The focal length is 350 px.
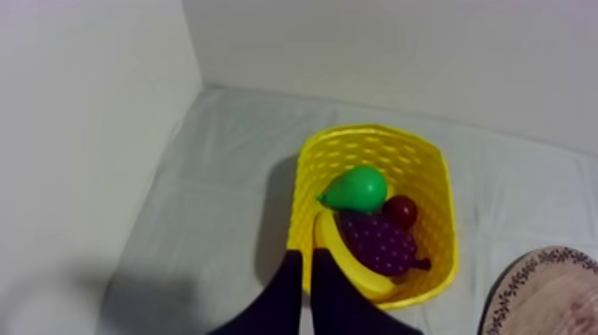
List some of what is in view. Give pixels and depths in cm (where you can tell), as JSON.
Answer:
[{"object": "small red fruit", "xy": [401, 209], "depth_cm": 45.2}, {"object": "yellow basket", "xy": [374, 134], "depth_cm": 46.5}, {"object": "green pear", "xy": [356, 189], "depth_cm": 46.8}, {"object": "banana", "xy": [344, 264]}]

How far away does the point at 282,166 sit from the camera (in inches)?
21.97

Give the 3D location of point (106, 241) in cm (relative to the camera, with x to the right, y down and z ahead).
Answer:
(-27.9, 10.2, 43.6)

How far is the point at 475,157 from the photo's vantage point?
1.837ft

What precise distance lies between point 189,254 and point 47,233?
0.705 feet

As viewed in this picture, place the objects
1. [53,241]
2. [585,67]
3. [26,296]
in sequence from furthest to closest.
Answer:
[585,67] > [53,241] > [26,296]

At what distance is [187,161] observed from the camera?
57.5 centimetres

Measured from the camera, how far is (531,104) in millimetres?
530

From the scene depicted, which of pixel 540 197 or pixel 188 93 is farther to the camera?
pixel 188 93

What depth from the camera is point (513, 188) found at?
518 millimetres

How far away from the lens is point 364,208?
465 millimetres

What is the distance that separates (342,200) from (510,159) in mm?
345

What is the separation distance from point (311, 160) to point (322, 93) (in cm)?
23.8

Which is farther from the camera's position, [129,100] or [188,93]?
[188,93]

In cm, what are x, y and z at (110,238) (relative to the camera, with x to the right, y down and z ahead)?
(-27.8, 10.0, 44.8)

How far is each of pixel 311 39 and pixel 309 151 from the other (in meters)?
0.229

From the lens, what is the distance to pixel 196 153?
583 millimetres

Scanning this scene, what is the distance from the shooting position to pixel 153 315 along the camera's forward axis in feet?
1.400
